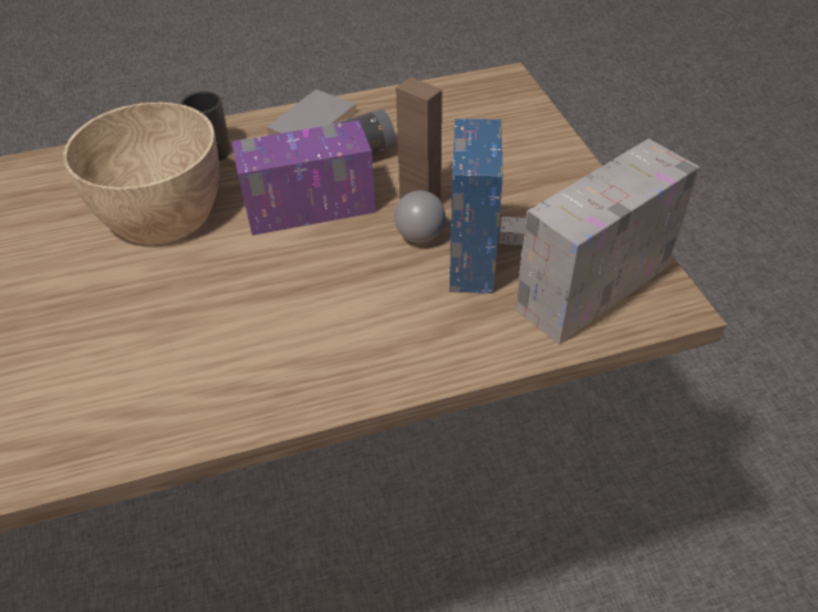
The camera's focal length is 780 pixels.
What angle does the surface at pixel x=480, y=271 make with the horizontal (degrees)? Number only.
90

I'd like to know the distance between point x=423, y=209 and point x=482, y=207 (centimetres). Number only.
11.2

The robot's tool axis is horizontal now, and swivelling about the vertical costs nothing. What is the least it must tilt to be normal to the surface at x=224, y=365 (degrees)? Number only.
90

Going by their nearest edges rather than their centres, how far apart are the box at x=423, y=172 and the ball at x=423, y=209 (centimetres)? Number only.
0.9

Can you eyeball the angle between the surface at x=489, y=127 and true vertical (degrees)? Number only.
90

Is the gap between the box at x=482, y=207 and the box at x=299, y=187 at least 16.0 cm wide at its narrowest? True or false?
False

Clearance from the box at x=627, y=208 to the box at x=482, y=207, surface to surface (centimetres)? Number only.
3.1

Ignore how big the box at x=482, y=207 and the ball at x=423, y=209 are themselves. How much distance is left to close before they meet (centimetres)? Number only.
0.7

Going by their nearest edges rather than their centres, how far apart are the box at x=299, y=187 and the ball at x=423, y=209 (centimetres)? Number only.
3.7

